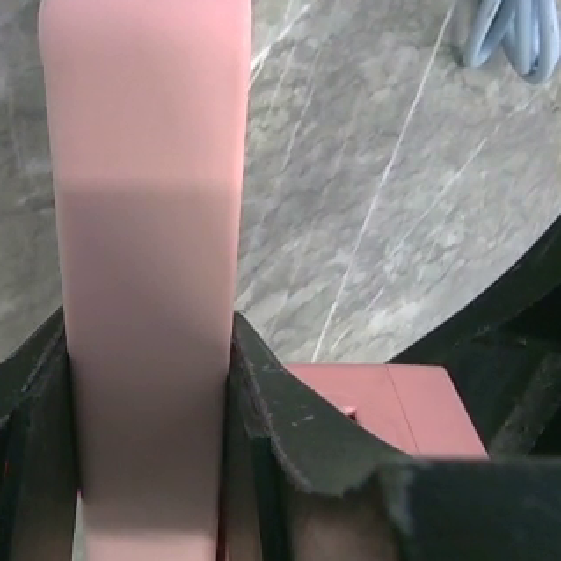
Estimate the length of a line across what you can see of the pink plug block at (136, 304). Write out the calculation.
Physical size ≈ 2.7 cm
Edge pixels: (64, 304), (233, 304)
Size in the image = 233 − 64 = 169 px
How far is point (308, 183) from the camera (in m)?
0.290
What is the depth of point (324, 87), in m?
0.277
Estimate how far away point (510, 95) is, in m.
0.386
